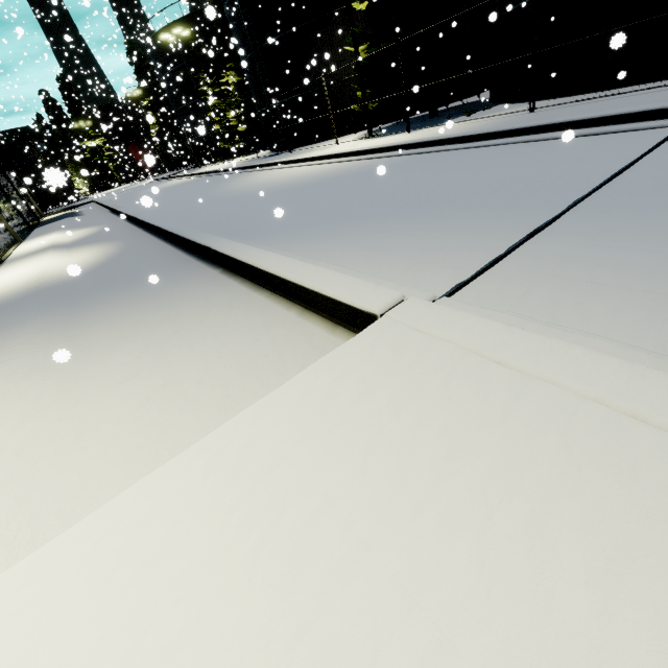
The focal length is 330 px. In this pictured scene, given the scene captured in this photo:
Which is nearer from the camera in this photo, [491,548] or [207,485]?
[491,548]

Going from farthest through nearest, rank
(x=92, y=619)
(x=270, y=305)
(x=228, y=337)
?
1. (x=270, y=305)
2. (x=228, y=337)
3. (x=92, y=619)

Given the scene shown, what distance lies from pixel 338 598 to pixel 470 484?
70cm

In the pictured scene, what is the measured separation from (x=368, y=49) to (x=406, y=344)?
61.7 feet

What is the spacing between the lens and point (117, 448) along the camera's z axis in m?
2.91

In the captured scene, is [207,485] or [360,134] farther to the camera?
[360,134]

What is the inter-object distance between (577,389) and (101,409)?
4.04 m

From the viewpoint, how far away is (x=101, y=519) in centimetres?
180

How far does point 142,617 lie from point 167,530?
35cm

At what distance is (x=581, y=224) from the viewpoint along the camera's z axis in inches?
148

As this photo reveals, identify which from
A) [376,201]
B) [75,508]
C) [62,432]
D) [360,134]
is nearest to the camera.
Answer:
[75,508]

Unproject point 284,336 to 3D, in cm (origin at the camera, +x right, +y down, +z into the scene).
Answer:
(-56, 3, 378)

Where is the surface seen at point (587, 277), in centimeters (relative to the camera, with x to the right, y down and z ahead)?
(221, -50, 291)

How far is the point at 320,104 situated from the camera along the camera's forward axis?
21.8 m

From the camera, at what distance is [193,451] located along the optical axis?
2035mm

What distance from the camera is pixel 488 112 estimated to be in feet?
43.5

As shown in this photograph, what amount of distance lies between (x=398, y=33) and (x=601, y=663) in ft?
67.3

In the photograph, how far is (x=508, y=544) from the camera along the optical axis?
48.9 inches

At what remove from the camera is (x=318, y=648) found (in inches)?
44.9

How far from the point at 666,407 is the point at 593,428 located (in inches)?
12.4

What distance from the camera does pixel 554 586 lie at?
3.65 ft

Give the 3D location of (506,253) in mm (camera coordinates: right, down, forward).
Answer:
(1931, -904, 3734)
